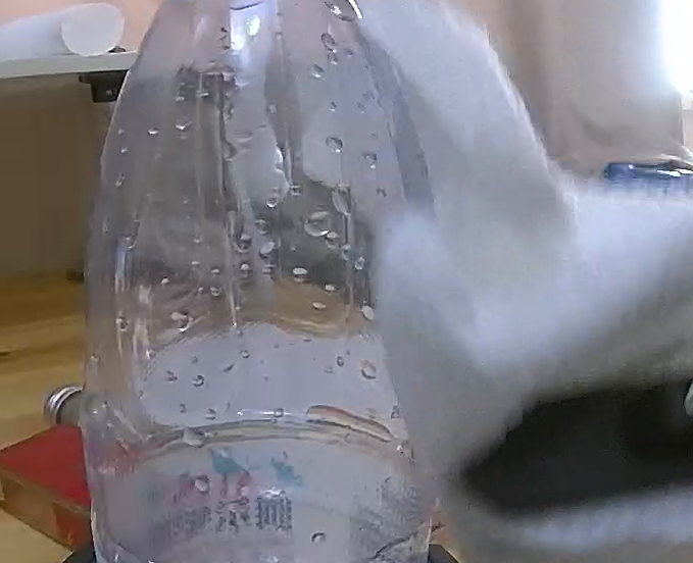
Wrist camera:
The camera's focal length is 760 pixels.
As far as I can tell, the spot at pixel [408, 266] is 10.0 centimetres from the camera.
The spot at pixel [662, 94] and the spot at pixel [418, 215] are 113.7 centimetres apart.
Comparing the spot at pixel [418, 215] with the spot at pixel [662, 94], the object at greater depth is the spot at pixel [662, 94].
